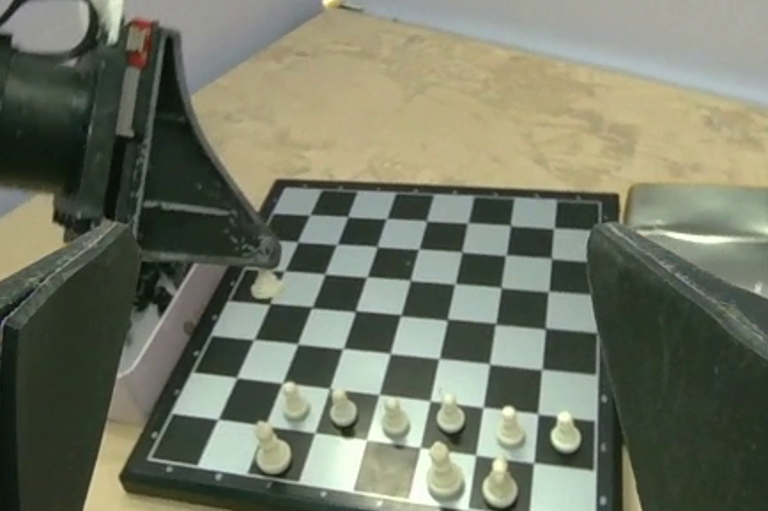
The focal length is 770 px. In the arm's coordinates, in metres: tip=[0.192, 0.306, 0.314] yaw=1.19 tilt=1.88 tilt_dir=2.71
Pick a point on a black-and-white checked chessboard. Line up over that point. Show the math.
Black-and-white checked chessboard: at (434, 306)
Going straight down, the gripper lands: below the image
Gap right in the image: about 0.007 m
Gap up in the image: about 0.260 m
Image right, in the arm's axes = (cos(yaw), sin(yaw)) = (cos(1.19), sin(1.19)) = (0.372, 0.928)
Image up, in the arm's axes = (-sin(yaw), cos(yaw)) = (-0.928, 0.372)
Move = gap right * image right + gap up * image up = 0.007 * (0.372, 0.928) + 0.260 * (-0.928, 0.372) = (-0.239, 0.103) m
Target = tip + move = (0.192, 0.306) + (-0.239, 0.103) = (-0.047, 0.409) m
Distance to move = sqrt((-0.239)^2 + 0.103^2) = 0.260 m
Already lined up (within 0.02 m)? 0.260 >= 0.02, so no
